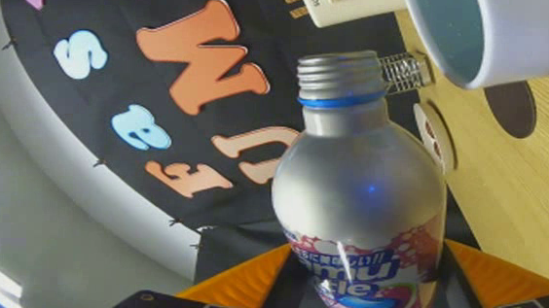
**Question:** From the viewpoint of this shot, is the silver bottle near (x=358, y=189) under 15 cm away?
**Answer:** Yes.

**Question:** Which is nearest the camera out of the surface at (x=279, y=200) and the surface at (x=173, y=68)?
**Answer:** Looking at the surface at (x=279, y=200) and the surface at (x=173, y=68), what sits nearer the lens is the surface at (x=279, y=200).

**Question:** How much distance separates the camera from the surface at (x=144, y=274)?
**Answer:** The surface at (x=144, y=274) lies at roughly 229.7 cm from the camera.

